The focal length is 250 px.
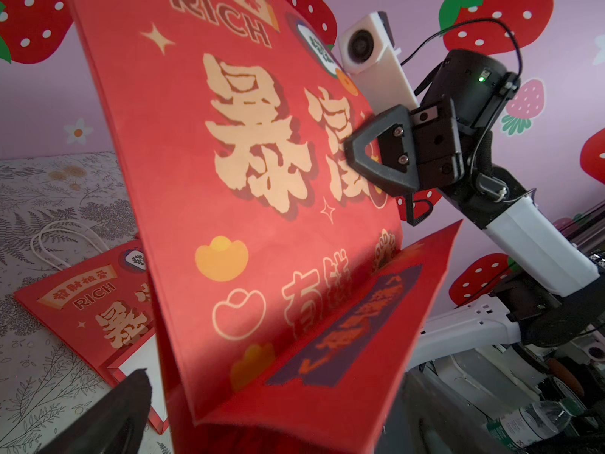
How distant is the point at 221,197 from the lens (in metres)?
0.095

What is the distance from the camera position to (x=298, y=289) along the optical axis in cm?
11.9

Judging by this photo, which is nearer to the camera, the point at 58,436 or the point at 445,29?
the point at 58,436

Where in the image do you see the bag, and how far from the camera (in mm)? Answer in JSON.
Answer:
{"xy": [263, 235], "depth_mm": 108}

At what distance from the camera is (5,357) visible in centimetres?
26.2

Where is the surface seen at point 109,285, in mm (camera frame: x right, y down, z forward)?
(-314, 89, 385)

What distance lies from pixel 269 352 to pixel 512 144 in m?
0.673

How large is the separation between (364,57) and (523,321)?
0.426m

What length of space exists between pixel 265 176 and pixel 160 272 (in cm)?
6.1

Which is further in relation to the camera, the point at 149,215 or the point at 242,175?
the point at 242,175

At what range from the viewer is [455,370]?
71.5 cm

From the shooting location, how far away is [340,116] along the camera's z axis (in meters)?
0.179

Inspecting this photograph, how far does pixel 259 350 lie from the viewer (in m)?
0.096

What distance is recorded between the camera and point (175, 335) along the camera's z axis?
0.072m

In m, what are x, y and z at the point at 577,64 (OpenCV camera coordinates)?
(0.486, -0.271, 0.503)

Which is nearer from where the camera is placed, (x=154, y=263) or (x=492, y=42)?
(x=154, y=263)

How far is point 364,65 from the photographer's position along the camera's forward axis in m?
0.218

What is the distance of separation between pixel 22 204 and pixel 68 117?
20.3cm
